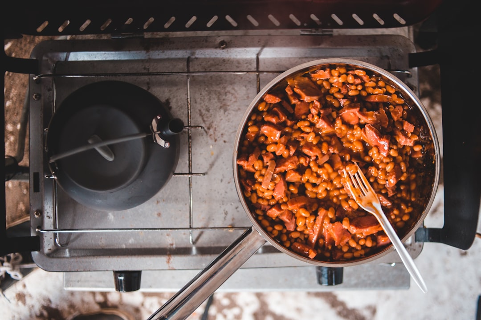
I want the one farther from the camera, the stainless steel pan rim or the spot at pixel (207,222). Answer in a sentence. Between the stainless steel pan rim and the spot at pixel (207,222), the one lying at greater depth is the spot at pixel (207,222).
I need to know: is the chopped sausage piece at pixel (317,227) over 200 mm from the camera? Yes.
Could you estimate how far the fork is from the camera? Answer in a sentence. Along the camera's viewing axis, the fork is 481 mm out.
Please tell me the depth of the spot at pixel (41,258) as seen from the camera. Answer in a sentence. The spot at pixel (41,258) sits 584 mm from the camera.
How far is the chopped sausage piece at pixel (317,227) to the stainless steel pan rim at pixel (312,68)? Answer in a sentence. The straight-line distance between the chopped sausage piece at pixel (317,227) and the stainless steel pan rim at pixel (312,68) is 194 mm.
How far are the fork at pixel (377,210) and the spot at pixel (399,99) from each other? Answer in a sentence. distance from the fork at pixel (377,210) to the spot at pixel (399,99) is roughly 140 mm
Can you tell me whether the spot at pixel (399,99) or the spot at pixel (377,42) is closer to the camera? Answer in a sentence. Between the spot at pixel (399,99) and the spot at pixel (377,42), the one closer to the camera is the spot at pixel (399,99).
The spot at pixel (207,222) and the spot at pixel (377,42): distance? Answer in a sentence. Measured in 3D, the distance from the spot at pixel (207,222) to the spot at pixel (377,42) is 354 mm.
